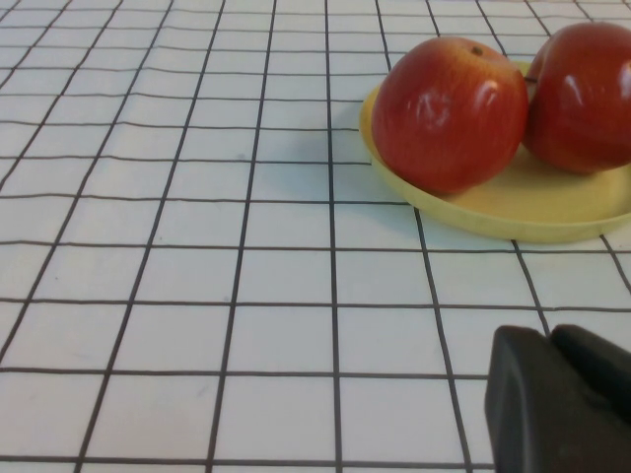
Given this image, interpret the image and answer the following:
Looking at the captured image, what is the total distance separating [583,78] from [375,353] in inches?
7.02

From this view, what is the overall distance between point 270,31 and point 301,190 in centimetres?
23.2

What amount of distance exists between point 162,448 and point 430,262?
0.516 ft

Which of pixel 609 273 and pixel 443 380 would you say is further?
pixel 609 273

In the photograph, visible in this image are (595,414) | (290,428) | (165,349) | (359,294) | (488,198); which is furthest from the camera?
(488,198)

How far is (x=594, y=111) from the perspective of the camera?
12.08 inches

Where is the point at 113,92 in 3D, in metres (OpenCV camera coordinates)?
(-0.145, -0.112, 0.439)

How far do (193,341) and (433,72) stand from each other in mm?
175

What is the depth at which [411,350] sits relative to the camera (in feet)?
0.870

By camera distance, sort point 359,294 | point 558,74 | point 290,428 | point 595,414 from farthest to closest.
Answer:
point 558,74 → point 359,294 → point 290,428 → point 595,414

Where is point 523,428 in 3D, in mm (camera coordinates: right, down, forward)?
(27, 24, 78)

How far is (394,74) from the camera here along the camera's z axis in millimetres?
318

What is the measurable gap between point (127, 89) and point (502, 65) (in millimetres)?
272

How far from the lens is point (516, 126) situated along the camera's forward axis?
0.305 metres

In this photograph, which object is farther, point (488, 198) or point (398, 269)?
point (488, 198)

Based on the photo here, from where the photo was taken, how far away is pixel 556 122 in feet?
1.046

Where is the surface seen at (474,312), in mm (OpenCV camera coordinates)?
(77, 32, 282)

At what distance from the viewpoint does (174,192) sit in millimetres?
351

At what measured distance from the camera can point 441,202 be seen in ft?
1.022

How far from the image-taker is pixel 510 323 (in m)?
0.277

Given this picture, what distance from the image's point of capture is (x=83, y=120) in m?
0.410

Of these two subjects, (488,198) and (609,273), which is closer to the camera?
(609,273)

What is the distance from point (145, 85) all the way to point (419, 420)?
32.7 centimetres
